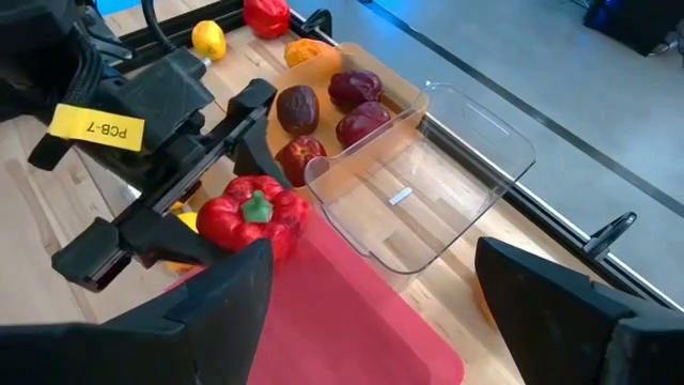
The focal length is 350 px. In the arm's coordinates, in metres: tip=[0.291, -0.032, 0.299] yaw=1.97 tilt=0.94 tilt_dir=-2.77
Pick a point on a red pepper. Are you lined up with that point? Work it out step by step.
Red pepper: at (260, 210)
Spot straight below the gripper: (349, 372)
Error right in the picture ≈ -0.066 m
Error up in the picture ≈ 0.075 m
Picture right, in the arm's axes = (cos(yaw), sin(yaw)) = (cos(1.97), sin(1.97)) = (-0.389, 0.921)
Picture up, in the arm's axes = (-sin(yaw), cos(yaw)) = (-0.921, -0.389)
Move = error right × picture right + error up × picture up = -0.066 × (-0.389, 0.921) + 0.075 × (-0.921, -0.389) = (-0.043, -0.090) m
New position = tip + move = (0.291, -0.032) + (-0.043, -0.090) = (0.248, -0.122) m
Length of the move = √((-0.043)² + (-0.090)²) = 0.100 m
Lined up (within 0.02 m)? 0.100 ≥ 0.02, so no
